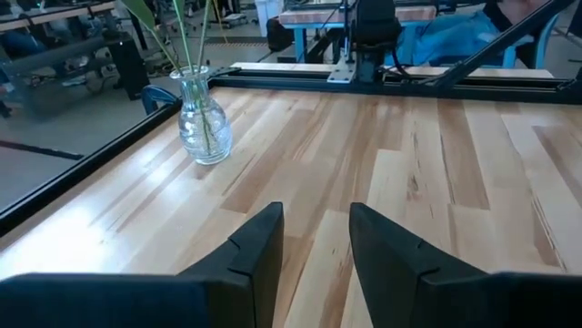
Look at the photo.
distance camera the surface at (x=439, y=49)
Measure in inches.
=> 75.3 inches
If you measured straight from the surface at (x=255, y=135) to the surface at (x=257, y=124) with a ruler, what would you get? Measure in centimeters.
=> 4.3 centimeters
